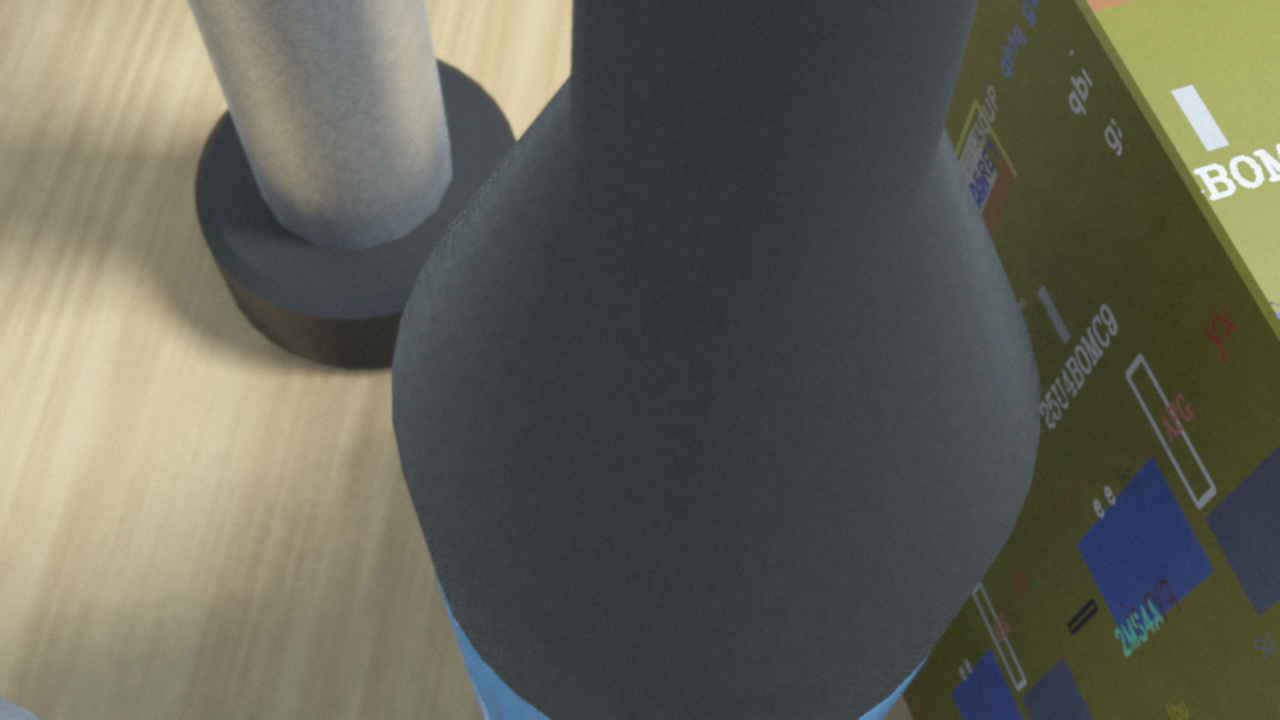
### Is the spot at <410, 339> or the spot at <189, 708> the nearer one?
The spot at <410, 339>.

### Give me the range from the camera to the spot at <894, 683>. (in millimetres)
186 mm.

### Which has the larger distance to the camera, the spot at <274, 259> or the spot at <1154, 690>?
The spot at <274, 259>.

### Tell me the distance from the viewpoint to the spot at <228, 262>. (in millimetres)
358 mm.

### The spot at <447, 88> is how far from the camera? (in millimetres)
378 mm.

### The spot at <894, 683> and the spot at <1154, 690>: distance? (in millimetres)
52 mm.

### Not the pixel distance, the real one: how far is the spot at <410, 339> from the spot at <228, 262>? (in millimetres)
202 mm.

